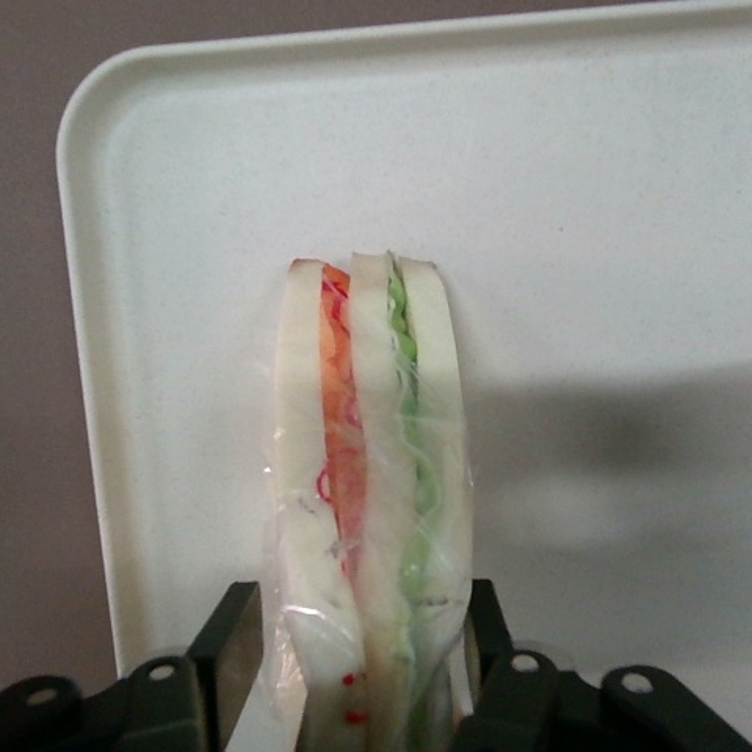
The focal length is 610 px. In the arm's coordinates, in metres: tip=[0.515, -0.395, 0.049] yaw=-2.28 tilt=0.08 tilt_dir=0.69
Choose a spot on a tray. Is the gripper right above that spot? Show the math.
Tray: at (647, 204)
Where the gripper would land: (356, 579)
Offset right in the image ≈ 0.085 m
Offset up in the image ≈ 0.102 m
Image right, in the arm's axes = (cos(yaw), sin(yaw)) = (cos(-2.28), sin(-2.28)) = (-0.651, -0.759)
Image up, in the arm's axes = (-sin(yaw), cos(yaw)) = (0.759, -0.651)
Move = offset right × image right + offset up × image up = 0.085 × (-0.651, -0.759) + 0.102 × (0.759, -0.651) = (0.022, -0.131) m
Target = tip + move = (0.515, -0.395) + (0.022, -0.131) = (0.537, -0.526) m
Distance to move = √(0.022² + (-0.131)²) = 0.133 m
Lined up (within 0.02 m)? 0.133 ≥ 0.02, so no
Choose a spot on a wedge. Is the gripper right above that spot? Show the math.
Wedge: at (372, 517)
Where the gripper would land: (356, 579)
Offset right in the image ≈ 0.008 m
Offset up in the image ≈ 0.028 m
Image right, in the arm's axes = (cos(yaw), sin(yaw)) = (cos(-2.28), sin(-2.28)) = (-0.651, -0.759)
Image up, in the arm's axes = (-sin(yaw), cos(yaw)) = (0.759, -0.651)
Move = offset right × image right + offset up × image up = 0.008 × (-0.651, -0.759) + 0.028 × (0.759, -0.651) = (0.016, -0.024) m
Target = tip + move = (0.515, -0.395) + (0.016, -0.024) = (0.531, -0.419) m
Distance to move = √(0.016² + (-0.024)²) = 0.029 m
Lined up (within 0.02 m)? 0.029 ≥ 0.02, so no
